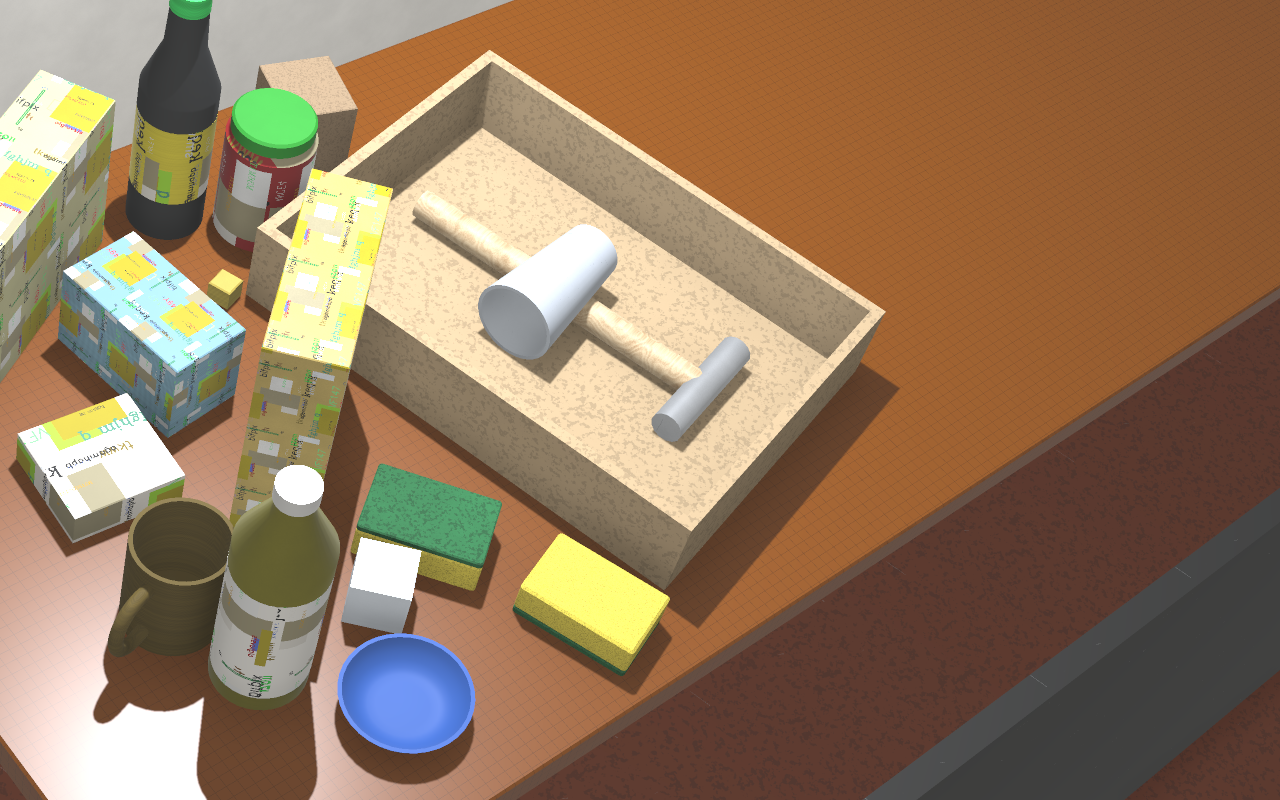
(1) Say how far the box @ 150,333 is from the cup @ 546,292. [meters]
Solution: 0.3 meters
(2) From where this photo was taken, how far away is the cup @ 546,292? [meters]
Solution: 1.7 meters
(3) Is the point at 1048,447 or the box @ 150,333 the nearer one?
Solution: The box @ 150,333
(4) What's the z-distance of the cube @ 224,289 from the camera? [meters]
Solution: 1.6 meters
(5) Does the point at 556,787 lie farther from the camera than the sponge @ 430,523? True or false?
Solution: True
